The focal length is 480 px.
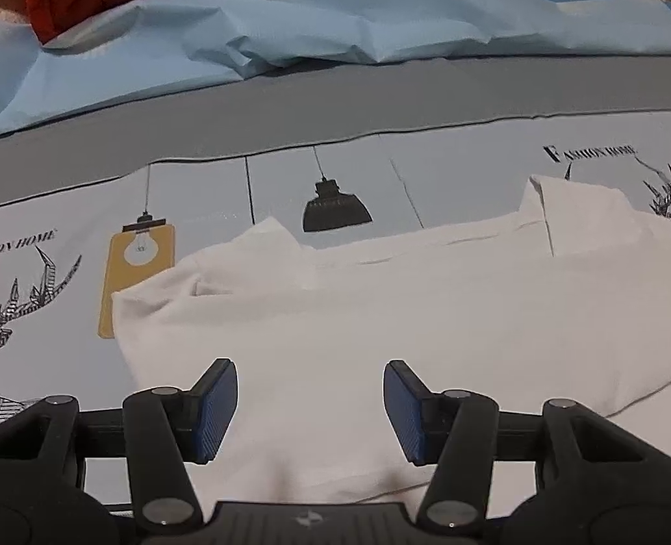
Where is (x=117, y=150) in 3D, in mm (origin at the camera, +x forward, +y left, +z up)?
(481, 238, 133)

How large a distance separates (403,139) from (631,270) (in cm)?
25.4

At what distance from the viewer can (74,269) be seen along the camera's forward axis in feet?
1.215

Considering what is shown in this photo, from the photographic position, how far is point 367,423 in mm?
286

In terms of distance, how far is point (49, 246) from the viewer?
0.388 m

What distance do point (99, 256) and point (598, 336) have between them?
404mm

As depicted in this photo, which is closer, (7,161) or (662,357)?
(662,357)

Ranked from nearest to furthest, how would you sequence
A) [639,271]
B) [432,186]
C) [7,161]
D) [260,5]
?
[639,271]
[432,186]
[7,161]
[260,5]

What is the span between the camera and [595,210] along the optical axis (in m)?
0.391

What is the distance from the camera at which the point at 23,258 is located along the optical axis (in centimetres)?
37.8

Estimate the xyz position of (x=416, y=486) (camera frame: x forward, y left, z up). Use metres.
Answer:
(0.254, -0.047, -0.122)

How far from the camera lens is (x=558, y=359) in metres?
0.308

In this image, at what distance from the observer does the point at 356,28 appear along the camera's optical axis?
0.572 meters

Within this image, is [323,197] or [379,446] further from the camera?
[323,197]

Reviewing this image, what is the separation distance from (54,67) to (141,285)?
18.36 inches

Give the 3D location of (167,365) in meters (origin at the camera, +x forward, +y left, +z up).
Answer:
(0.302, 0.110, -0.062)

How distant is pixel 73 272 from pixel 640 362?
0.453 metres

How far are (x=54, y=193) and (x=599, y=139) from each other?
599 mm

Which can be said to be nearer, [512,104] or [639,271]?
[639,271]

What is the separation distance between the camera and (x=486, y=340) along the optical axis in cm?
32.2

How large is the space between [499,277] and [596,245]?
0.329 feet

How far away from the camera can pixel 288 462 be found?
0.270 meters

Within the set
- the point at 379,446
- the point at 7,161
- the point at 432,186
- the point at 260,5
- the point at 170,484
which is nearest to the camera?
the point at 170,484
